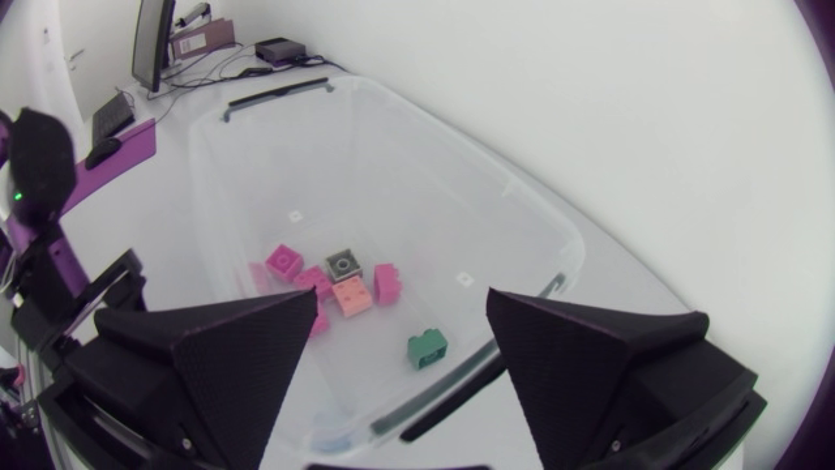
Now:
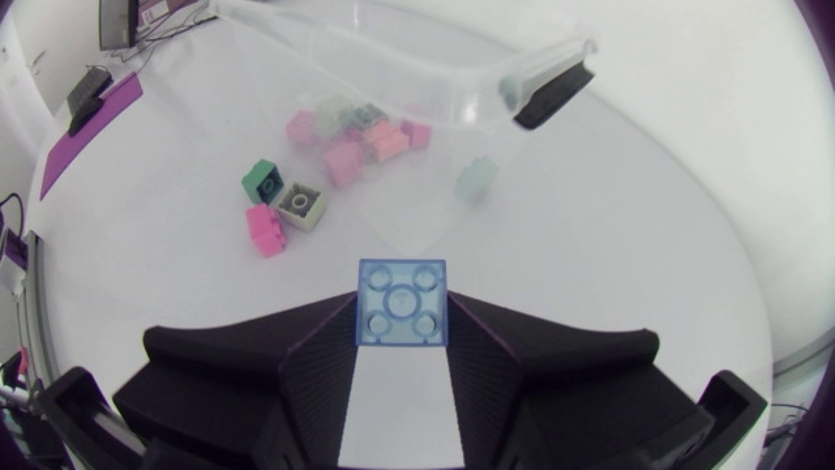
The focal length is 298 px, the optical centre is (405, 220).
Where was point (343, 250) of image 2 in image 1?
[301, 393]
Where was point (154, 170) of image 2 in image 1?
[152, 256]
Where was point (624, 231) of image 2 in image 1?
hidden
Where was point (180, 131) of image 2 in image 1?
[179, 220]
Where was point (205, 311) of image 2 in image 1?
hidden
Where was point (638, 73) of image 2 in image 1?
[645, 202]
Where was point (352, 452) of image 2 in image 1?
out of view
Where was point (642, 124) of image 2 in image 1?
[642, 254]
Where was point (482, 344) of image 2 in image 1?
on the gripper
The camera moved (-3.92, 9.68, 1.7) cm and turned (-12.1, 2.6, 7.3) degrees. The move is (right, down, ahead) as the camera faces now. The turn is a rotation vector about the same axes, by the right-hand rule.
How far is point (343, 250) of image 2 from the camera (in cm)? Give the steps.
Same point in image 1: (301, 393)
Lens distortion: too large to triangulate
Depth by eye: about 23.9 cm
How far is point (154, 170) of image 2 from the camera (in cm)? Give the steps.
Same point in image 1: (152, 256)
Lens distortion: too large to triangulate
Depth by eye: about 27.5 cm
